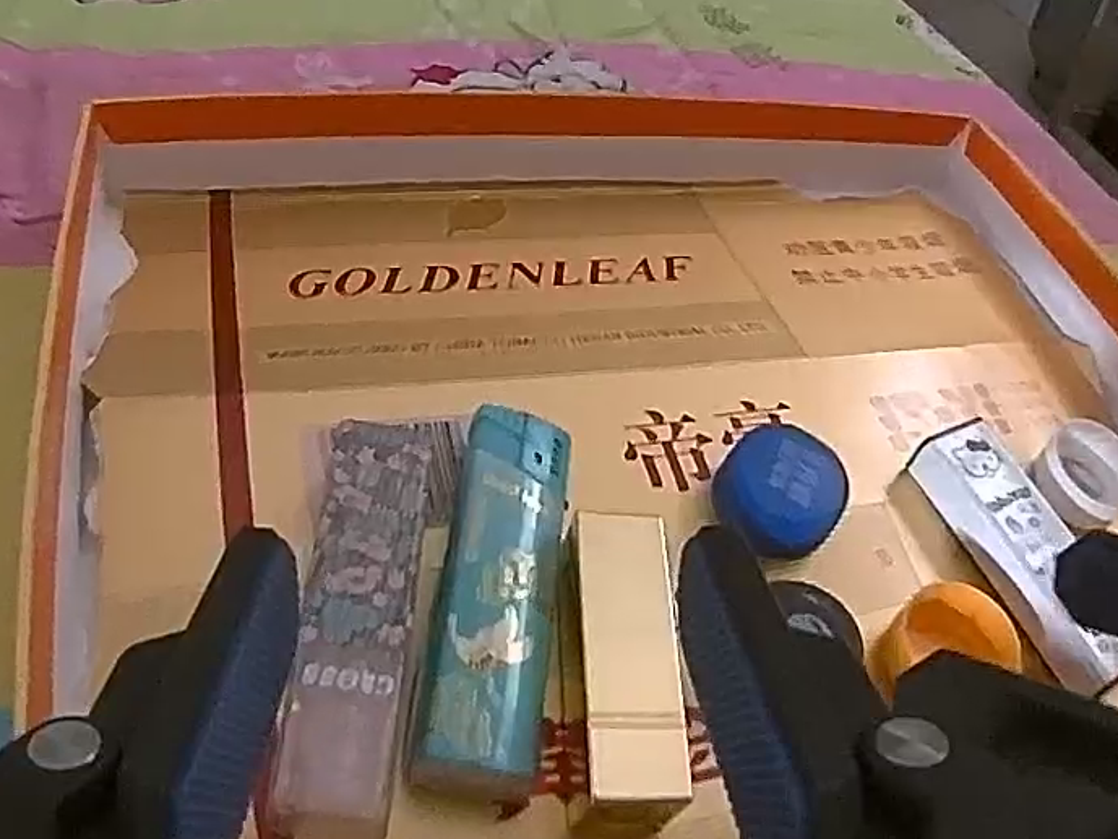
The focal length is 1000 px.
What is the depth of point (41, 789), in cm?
6.7
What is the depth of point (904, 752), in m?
0.071
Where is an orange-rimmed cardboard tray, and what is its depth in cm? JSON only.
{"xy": [537, 119], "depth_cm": 29.2}
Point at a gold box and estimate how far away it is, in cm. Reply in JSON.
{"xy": [623, 671], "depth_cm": 16.5}
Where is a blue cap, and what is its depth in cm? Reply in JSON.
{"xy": [778, 492], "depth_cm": 20.5}
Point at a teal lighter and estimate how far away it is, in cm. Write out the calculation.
Position in the image: (498, 598)
Edges: (438, 595), (555, 613)
Apparent size = √((555 − 438)² + (613 − 595)²) = 118 px
Physical size ≈ 2.2 cm
Distance = focal length × physical size / apparent size = 1000 × 2.2 / 118 = 18.6 cm
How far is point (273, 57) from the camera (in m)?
0.355
